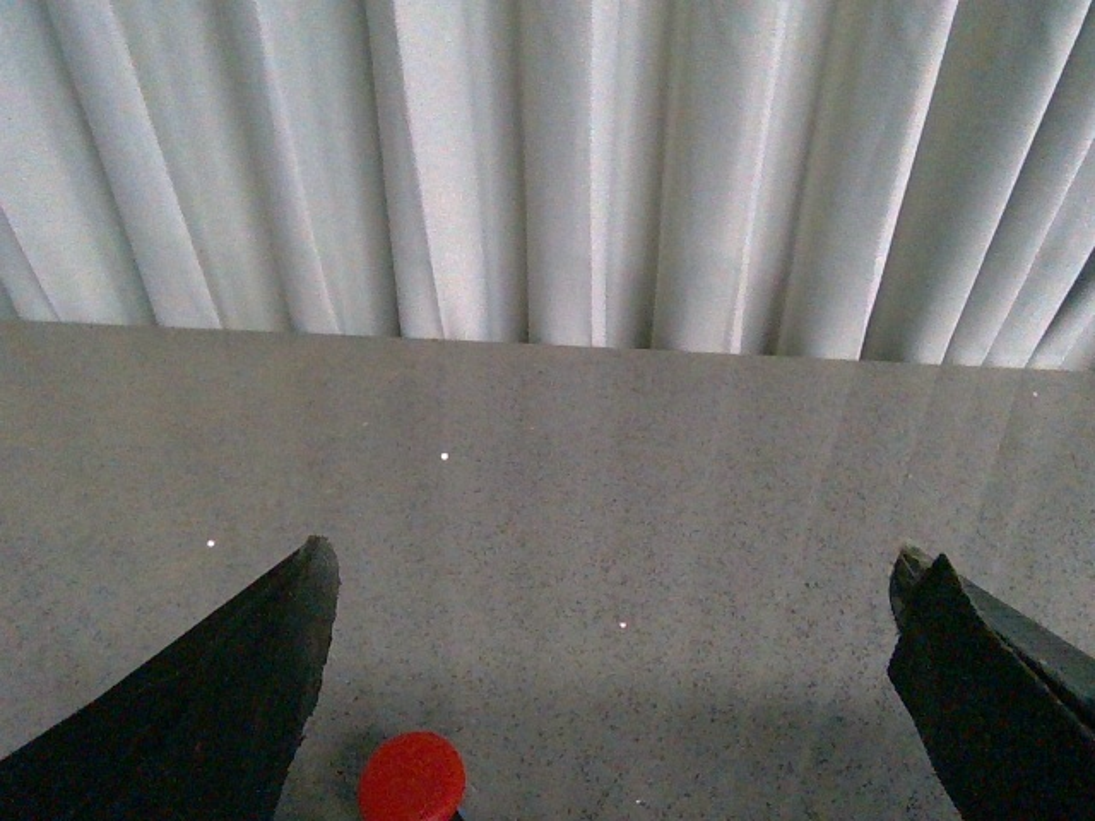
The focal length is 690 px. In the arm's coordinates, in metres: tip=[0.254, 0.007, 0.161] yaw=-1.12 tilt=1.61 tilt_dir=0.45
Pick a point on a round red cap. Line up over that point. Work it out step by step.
Round red cap: pixel (413, 779)
Where the gripper would land: below the picture
Offset right in the picture ~ -0.054 m
Offset up in the picture ~ 0.077 m
Picture right, in the arm's axes = (cos(yaw), sin(yaw)) = (cos(-1.12), sin(-1.12)) = (0.436, -0.900)
Picture up, in the arm's axes = (-sin(yaw), cos(yaw)) = (0.900, 0.436)
Move = offset right * picture right + offset up * picture up = -0.054 * (0.436, -0.900) + 0.077 * (0.900, 0.436) = (0.046, 0.082) m
Goal = tip + move = (0.254, 0.007) + (0.046, 0.082) = (0.300, 0.089) m
Length of the move = sqrt(0.046**2 + 0.082**2) = 0.094 m
Lined up before moving (within 0.02 m)? 0.094 >= 0.02, so no
